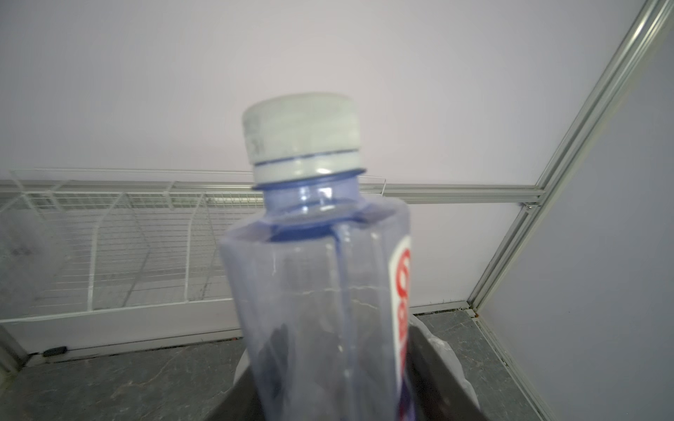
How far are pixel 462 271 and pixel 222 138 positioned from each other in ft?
2.369

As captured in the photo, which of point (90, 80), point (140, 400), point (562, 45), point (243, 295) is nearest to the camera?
point (243, 295)

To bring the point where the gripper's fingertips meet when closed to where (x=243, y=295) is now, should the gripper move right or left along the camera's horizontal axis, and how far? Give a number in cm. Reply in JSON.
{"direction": "left", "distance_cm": 2.5}

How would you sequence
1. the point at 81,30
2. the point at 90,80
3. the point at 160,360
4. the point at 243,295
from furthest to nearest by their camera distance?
the point at 160,360, the point at 90,80, the point at 81,30, the point at 243,295

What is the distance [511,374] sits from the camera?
626 mm

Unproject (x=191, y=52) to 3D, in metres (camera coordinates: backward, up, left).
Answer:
(-0.330, 0.202, 0.209)

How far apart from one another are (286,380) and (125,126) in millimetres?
453

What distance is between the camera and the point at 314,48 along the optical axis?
361 mm

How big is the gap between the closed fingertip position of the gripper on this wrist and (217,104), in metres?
0.390

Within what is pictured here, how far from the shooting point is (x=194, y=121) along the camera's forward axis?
0.372 m

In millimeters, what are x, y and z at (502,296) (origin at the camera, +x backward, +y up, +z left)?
(-727, -258, -494)

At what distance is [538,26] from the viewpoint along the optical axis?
420mm

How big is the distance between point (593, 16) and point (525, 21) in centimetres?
14.6

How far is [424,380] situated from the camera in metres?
0.063

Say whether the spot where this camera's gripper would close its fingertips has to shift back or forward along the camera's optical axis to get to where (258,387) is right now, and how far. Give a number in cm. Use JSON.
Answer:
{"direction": "back", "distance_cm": 3.0}

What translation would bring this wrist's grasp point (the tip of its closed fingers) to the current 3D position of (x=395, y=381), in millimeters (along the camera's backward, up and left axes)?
(33, 9, -15)

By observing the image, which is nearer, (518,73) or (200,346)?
(518,73)

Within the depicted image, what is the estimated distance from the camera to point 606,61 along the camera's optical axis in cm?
48.2

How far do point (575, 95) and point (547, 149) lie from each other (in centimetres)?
11.3

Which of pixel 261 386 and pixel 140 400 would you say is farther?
pixel 140 400

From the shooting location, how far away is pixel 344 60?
37.8cm

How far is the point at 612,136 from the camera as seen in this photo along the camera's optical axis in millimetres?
485

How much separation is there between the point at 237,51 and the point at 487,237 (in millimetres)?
721

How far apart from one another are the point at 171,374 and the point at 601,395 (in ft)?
3.054

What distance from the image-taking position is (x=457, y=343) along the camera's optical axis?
2.226 feet

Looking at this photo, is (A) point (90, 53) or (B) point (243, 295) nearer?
(B) point (243, 295)

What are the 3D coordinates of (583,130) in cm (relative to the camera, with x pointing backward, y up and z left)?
(-52.0, 15.8, -53.2)
